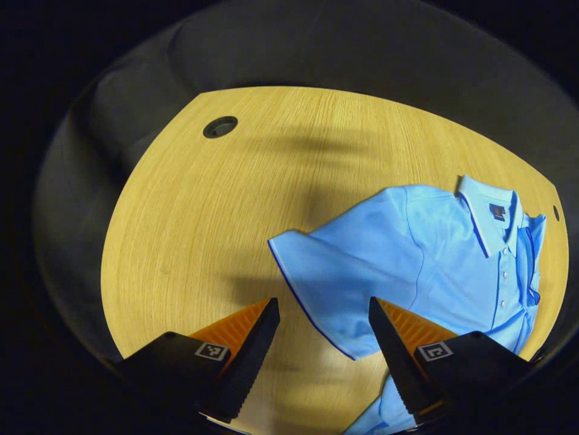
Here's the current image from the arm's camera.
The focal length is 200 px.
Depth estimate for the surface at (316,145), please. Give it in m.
Close to 0.208 meters.

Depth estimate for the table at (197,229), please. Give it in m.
Close to 0.183 meters.

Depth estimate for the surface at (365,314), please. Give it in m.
Close to 0.136 meters.

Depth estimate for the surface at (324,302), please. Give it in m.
Close to 0.145 meters.

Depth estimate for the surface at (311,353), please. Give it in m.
Close to 0.130 meters.

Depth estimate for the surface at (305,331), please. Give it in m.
Close to 0.140 meters.

